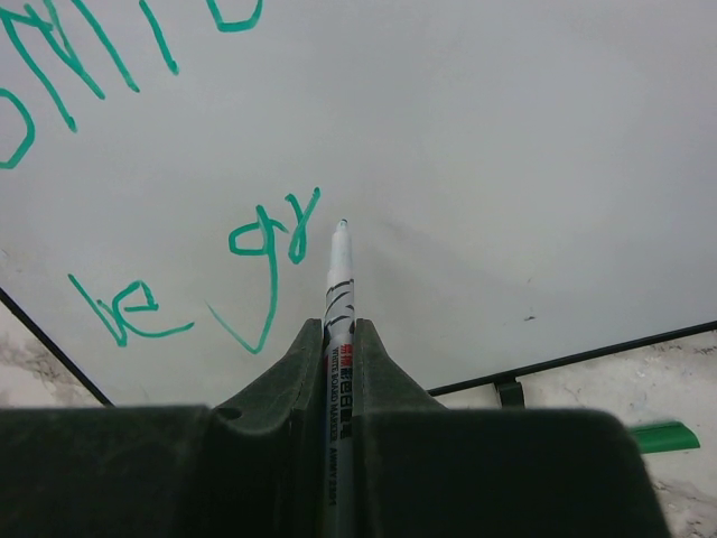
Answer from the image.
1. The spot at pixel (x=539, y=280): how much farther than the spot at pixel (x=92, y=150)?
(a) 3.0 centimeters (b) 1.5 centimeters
(a) 3.0 centimeters
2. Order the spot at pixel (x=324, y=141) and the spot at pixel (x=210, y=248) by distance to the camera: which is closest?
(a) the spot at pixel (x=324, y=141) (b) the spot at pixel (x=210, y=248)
(a) the spot at pixel (x=324, y=141)
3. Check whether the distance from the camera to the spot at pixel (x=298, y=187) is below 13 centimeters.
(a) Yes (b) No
(b) No
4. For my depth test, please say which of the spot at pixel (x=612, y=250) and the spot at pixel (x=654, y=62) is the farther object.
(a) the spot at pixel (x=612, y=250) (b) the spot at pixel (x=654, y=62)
(a) the spot at pixel (x=612, y=250)
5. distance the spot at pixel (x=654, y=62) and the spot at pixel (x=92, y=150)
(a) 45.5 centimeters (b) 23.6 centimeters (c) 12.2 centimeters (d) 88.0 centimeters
(b) 23.6 centimeters
